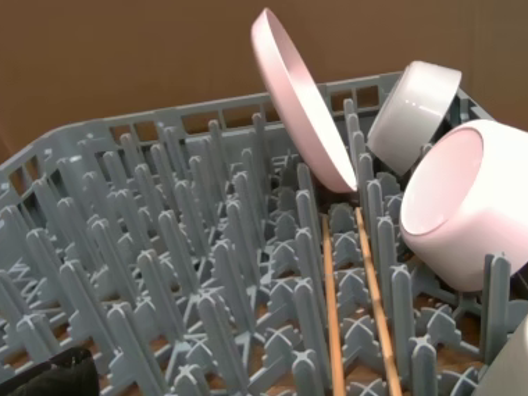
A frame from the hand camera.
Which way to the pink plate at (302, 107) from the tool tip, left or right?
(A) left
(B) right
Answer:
(A)
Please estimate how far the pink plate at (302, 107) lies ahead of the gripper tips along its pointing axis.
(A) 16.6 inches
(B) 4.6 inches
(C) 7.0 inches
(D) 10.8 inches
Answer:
(D)
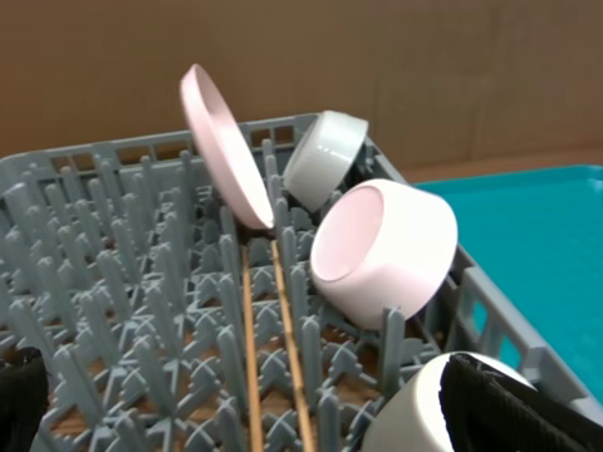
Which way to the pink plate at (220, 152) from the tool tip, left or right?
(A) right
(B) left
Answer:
(B)
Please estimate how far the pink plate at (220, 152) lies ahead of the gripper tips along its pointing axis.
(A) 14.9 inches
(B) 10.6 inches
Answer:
(B)
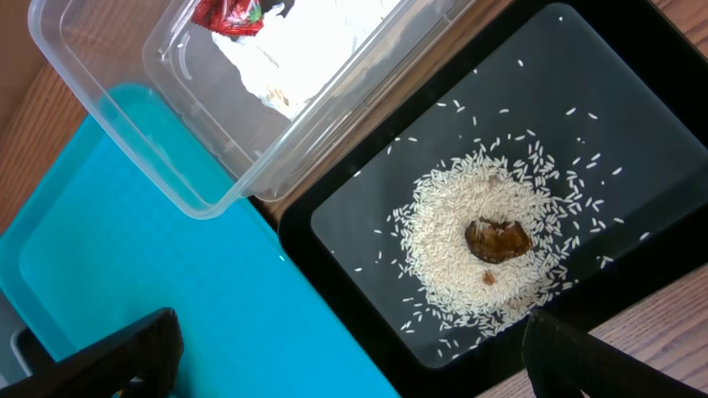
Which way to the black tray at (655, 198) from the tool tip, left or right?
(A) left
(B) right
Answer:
(B)
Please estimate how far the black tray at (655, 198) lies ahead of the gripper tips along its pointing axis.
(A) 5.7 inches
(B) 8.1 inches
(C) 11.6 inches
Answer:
(A)
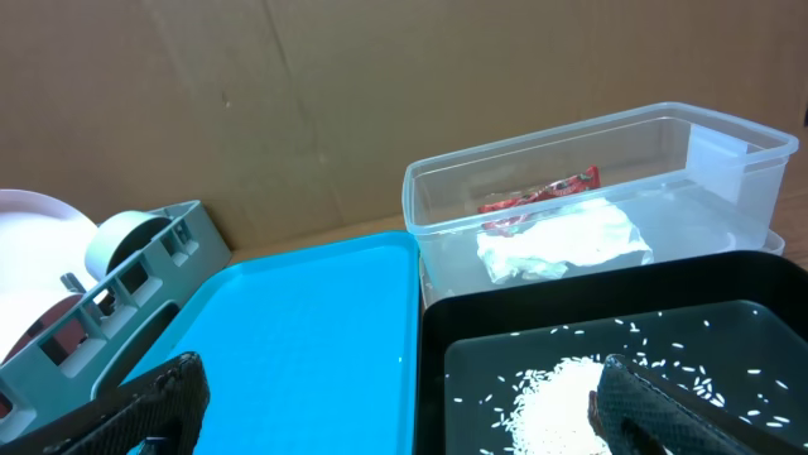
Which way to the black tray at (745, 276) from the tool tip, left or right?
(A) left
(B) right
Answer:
(B)
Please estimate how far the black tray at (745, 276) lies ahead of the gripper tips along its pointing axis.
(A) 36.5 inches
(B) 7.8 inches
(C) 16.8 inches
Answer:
(B)
